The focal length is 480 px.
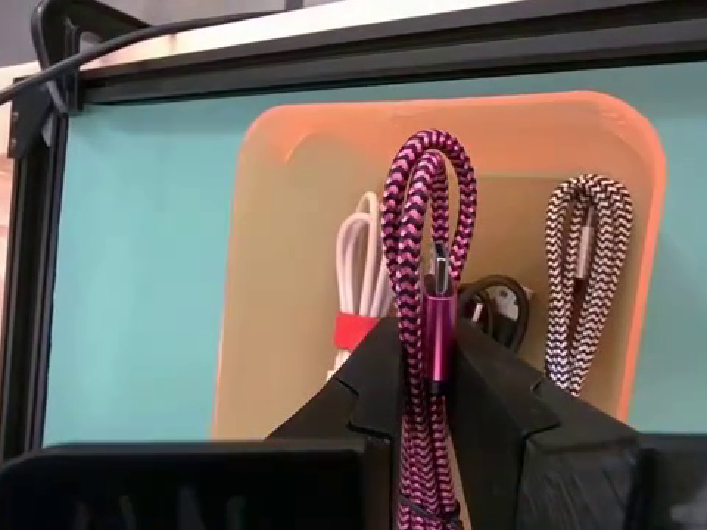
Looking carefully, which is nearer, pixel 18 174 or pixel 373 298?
pixel 373 298

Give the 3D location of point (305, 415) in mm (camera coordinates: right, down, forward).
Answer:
(-6, 20, 64)

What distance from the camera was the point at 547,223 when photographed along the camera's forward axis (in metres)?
0.144

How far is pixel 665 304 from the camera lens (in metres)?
0.135

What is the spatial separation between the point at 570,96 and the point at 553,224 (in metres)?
0.041

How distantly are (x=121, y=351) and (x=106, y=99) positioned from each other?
0.531 feet

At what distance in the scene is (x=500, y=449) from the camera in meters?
0.065

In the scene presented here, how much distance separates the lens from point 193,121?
0.271 m

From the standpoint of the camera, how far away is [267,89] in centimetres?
23.6

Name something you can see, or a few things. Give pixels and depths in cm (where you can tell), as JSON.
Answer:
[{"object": "black frame rail", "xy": [358, 59], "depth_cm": 19.7}, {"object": "silver-grey braided cable", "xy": [588, 273]}, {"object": "white cable", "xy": [358, 253]}, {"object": "black cable", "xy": [501, 306]}, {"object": "connector", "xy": [436, 318], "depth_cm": 9.0}, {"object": "magenta-pink braided cable", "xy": [430, 192]}]

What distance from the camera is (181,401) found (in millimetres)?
272

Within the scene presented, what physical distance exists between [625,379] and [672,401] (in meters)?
0.014

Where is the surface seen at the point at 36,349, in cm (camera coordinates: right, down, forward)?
(-23.1, 6.2, 36.1)

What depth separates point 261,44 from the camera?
0.748 feet

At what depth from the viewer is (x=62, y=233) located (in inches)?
13.94

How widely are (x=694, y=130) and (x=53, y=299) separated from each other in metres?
0.394

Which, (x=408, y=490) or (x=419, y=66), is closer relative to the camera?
(x=408, y=490)

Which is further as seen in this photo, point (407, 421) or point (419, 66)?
point (419, 66)
